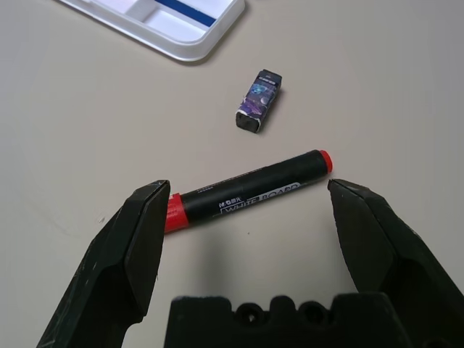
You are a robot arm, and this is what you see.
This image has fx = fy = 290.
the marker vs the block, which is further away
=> block
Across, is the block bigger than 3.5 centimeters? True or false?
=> False
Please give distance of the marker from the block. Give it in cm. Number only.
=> 6.4
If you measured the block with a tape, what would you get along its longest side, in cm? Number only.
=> 4.6
